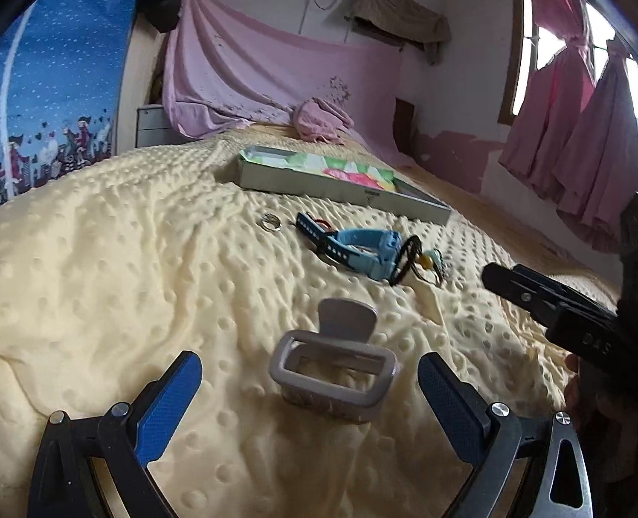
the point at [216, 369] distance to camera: 123 millimeters.
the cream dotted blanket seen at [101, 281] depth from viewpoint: 102 millimeters.
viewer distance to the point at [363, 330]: 132 millimeters.
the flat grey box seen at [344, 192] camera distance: 354 millimeters.
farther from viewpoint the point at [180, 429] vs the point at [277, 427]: The point at [277, 427].
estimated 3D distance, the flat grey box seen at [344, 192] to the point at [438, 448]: 318 millimeters.
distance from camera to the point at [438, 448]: 99 millimeters.
